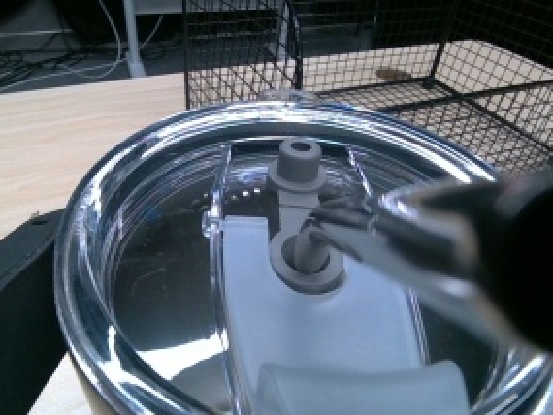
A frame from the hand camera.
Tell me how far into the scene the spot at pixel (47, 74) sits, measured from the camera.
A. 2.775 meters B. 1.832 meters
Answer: B
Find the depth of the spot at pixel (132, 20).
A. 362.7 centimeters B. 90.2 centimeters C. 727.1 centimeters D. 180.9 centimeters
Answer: D
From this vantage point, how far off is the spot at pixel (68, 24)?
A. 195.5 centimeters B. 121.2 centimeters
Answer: A
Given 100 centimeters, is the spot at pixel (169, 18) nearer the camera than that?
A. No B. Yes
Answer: A
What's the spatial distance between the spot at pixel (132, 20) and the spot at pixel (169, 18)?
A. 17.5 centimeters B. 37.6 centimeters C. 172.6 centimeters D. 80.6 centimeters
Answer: B
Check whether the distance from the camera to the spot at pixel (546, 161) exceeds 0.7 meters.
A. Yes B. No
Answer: B
